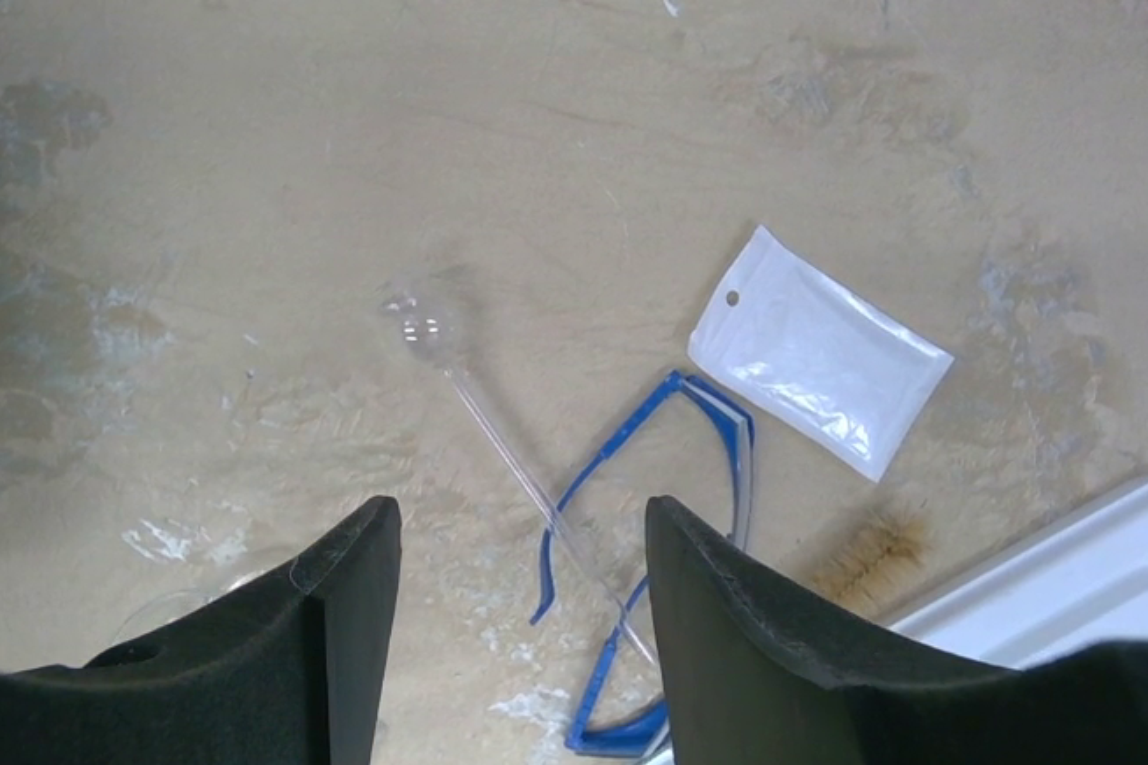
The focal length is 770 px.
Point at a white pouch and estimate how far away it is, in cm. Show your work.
Location: (792, 343)
Endpoints: (716, 287), (913, 419)
Size in pixels = sqrt((913 - 716)**2 + (419 - 287)**2) = 237 px
Physical size ~ 9.6 cm
Depth = focal length * physical size / size in pixels = 770 * 9.6 / 237 = 31.2 cm
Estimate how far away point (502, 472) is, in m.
0.296
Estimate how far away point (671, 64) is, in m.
0.297
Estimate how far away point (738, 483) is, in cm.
30.3
